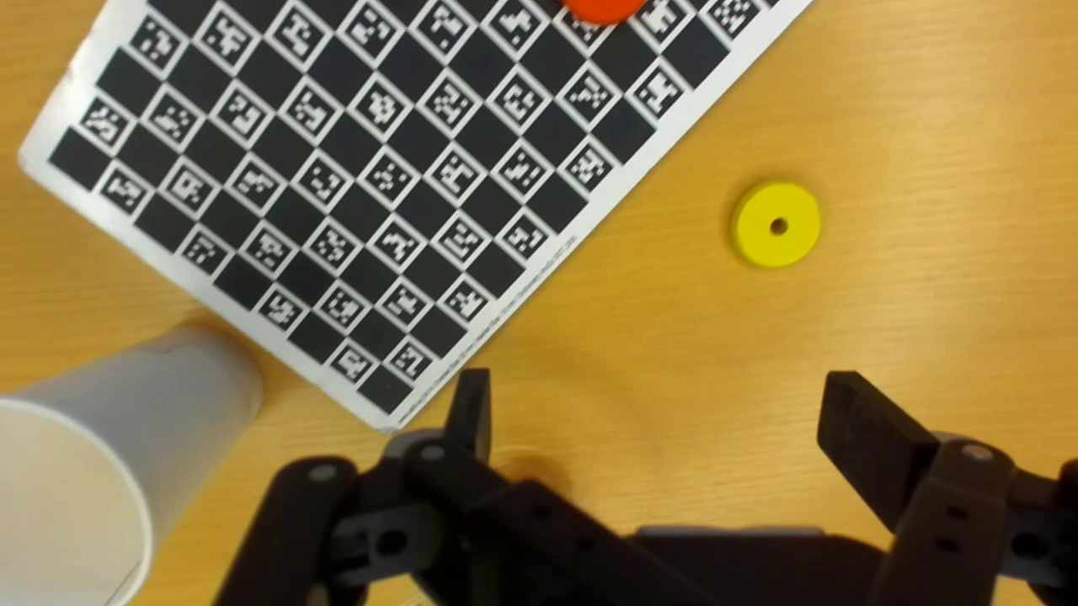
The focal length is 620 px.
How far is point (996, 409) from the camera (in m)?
0.295
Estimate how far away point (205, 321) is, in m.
0.299
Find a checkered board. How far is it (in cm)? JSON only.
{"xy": [354, 161], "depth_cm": 25.9}
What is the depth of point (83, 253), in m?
0.292
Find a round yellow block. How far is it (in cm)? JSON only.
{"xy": [776, 213], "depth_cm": 26.0}
